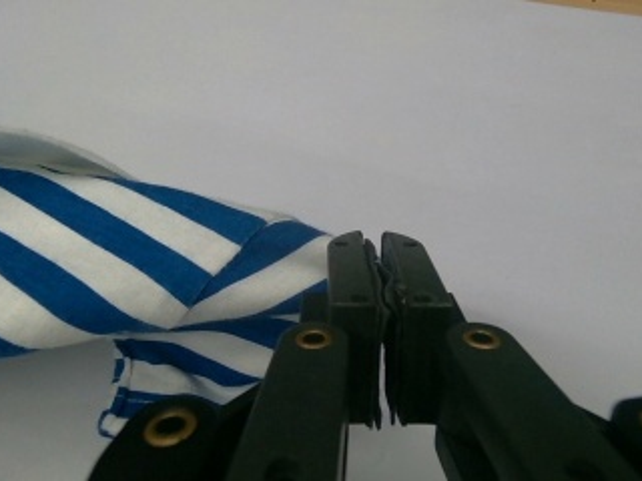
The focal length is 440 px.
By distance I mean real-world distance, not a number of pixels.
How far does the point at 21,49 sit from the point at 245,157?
0.206 meters

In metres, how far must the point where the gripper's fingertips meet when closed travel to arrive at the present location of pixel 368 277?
0.022

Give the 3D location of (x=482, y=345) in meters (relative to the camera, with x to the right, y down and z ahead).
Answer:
(0.026, 0.017, 0.070)

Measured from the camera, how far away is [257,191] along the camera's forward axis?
0.712ft

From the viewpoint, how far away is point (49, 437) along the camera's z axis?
0.159 metres

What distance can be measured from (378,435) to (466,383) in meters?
0.101

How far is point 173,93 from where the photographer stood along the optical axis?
267 mm

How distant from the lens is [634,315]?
169 millimetres

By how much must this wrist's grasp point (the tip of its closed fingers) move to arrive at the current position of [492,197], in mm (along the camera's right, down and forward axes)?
(70, -27, 95)

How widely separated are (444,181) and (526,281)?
62mm

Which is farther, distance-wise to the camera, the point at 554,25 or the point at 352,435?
the point at 554,25

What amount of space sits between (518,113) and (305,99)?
4.74 inches

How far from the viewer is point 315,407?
0.057 metres

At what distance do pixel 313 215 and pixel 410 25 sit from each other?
173 millimetres

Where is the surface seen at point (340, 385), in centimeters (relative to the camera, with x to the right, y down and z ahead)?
(0.3, 2.0, 6.1)

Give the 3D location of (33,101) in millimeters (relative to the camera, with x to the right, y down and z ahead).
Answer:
(-177, -86, 273)

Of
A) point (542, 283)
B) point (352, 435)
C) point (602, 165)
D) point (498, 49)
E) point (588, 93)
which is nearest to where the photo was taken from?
point (352, 435)

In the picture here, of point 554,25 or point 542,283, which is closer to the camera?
point 542,283

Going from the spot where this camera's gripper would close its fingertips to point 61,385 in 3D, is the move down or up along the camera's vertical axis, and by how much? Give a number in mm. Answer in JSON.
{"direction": "down", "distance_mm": 49}

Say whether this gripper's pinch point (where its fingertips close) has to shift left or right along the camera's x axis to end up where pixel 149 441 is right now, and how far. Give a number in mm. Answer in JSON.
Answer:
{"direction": "left", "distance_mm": 34}

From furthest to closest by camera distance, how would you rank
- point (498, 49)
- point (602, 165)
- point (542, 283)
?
point (498, 49)
point (602, 165)
point (542, 283)

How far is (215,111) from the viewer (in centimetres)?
25.4

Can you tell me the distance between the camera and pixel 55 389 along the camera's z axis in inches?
6.67

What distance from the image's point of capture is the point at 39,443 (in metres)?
0.158

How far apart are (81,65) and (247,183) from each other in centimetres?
16.6

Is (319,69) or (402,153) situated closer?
(402,153)

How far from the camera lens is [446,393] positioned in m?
0.073
